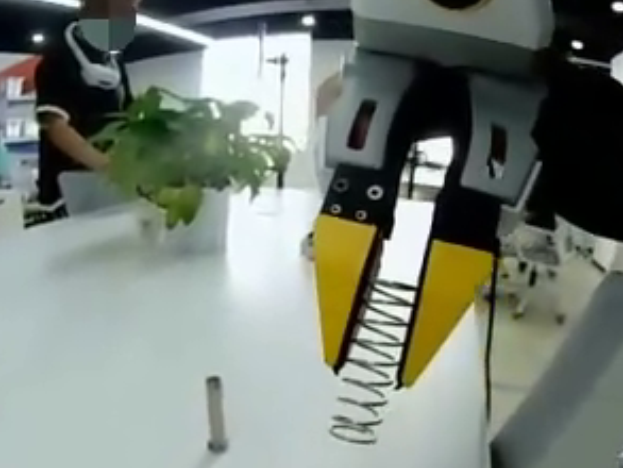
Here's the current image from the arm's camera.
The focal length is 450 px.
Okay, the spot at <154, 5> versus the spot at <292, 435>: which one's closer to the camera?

the spot at <292, 435>

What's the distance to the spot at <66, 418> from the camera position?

31.5 centimetres

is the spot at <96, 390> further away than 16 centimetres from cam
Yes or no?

yes

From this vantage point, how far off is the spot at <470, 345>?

49.4 centimetres

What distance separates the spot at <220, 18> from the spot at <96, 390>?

557.5 centimetres

